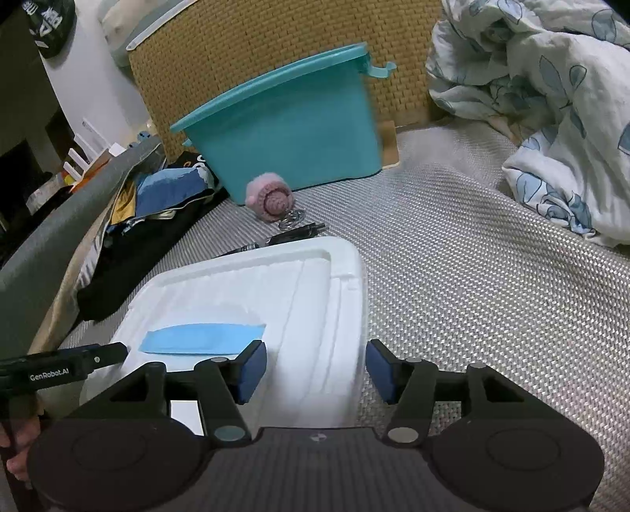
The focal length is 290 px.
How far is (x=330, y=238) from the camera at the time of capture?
23.0 cm

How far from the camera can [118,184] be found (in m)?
0.45

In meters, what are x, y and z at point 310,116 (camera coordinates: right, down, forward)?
(-0.006, -0.177, 0.283)

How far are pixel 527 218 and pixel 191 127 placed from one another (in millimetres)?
366

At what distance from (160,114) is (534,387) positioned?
767 mm

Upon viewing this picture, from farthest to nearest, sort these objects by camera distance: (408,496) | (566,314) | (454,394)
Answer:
(566,314)
(454,394)
(408,496)

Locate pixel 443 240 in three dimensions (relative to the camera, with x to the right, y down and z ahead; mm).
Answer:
(99, -30, 212)

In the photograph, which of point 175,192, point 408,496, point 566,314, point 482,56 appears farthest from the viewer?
point 175,192

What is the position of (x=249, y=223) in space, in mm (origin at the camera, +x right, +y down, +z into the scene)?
(-83, -70, 353)

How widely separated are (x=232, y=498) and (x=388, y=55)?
0.57 meters

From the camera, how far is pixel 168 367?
202mm

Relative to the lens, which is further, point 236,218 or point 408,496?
point 236,218

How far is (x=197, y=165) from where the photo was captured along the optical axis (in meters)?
0.50

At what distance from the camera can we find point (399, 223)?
24.8cm

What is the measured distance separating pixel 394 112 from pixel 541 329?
44.7cm

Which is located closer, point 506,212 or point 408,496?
point 408,496

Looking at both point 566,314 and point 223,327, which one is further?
point 223,327

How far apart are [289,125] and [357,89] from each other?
8.6cm

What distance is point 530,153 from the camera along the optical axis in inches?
7.47

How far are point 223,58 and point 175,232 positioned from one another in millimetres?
369

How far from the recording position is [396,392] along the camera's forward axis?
0.09 metres

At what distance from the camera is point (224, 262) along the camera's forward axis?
0.26m

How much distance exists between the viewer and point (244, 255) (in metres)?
0.26
